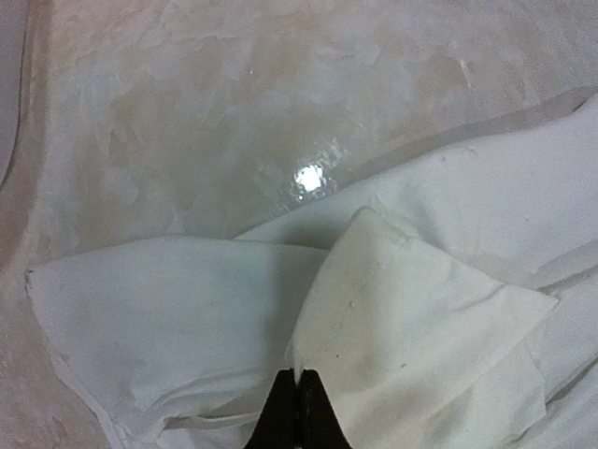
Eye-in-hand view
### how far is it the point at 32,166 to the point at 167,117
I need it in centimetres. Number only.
10.5

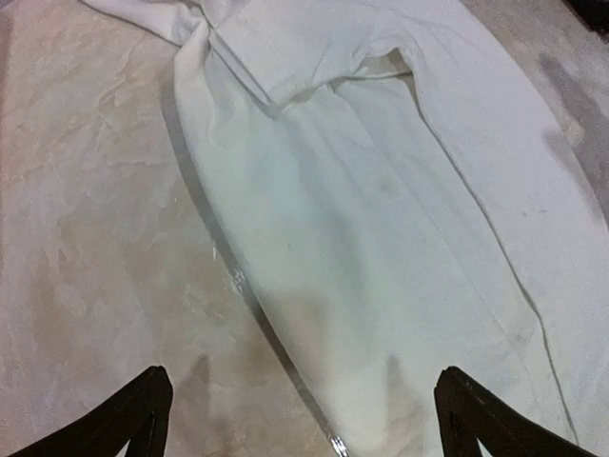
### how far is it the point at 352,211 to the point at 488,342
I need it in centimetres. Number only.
11.5

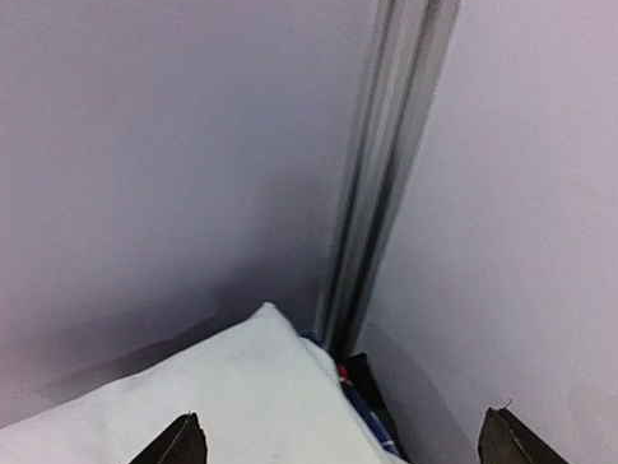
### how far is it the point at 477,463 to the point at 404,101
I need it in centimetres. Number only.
23.9

